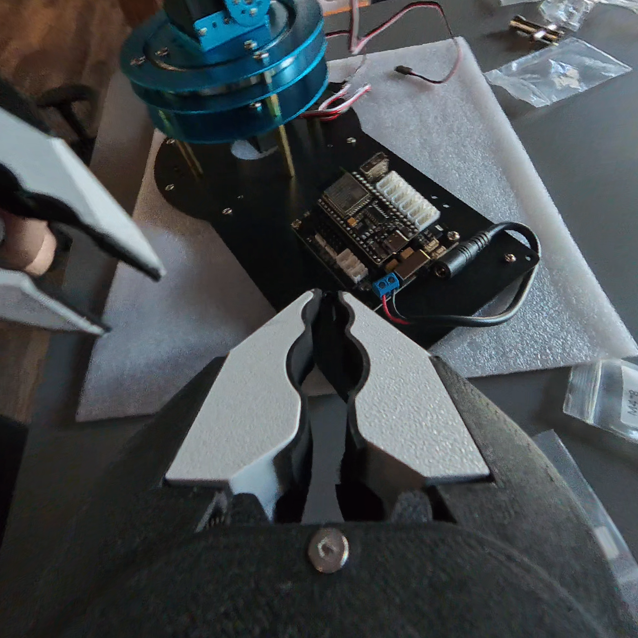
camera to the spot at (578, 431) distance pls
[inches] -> 5.5
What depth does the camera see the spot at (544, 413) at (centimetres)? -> 14.5
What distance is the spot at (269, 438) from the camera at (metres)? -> 0.072
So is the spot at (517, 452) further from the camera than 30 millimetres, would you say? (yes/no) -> yes
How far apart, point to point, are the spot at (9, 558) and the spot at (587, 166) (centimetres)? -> 38.3
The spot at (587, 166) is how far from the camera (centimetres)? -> 20.8
